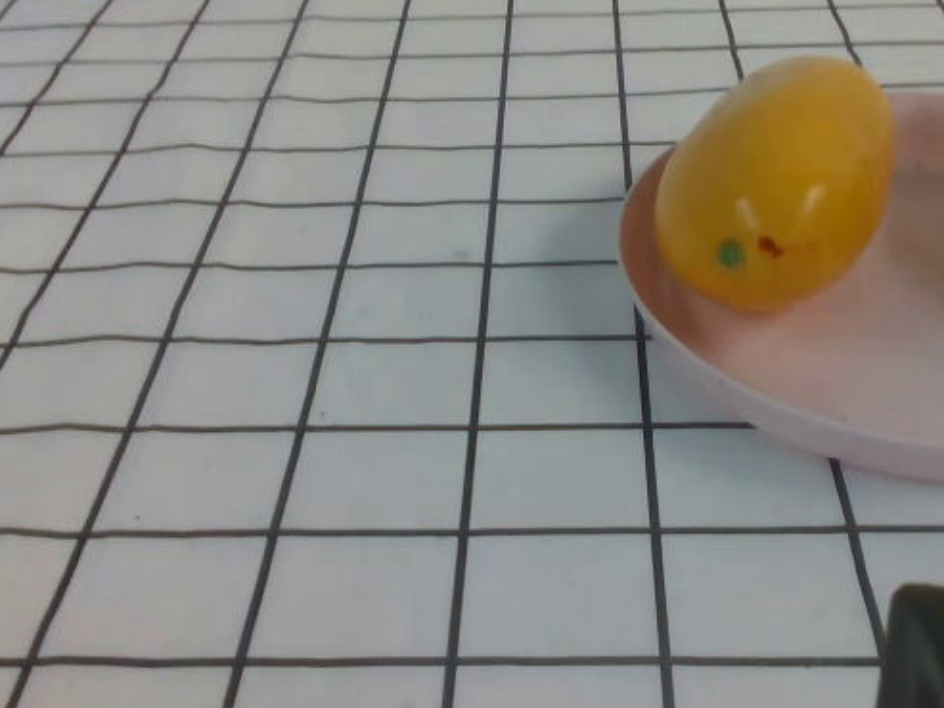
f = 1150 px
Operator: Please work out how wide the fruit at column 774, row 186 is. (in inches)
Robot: Approx. 2.3 inches.
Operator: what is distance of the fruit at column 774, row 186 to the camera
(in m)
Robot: Approx. 0.299 meters.
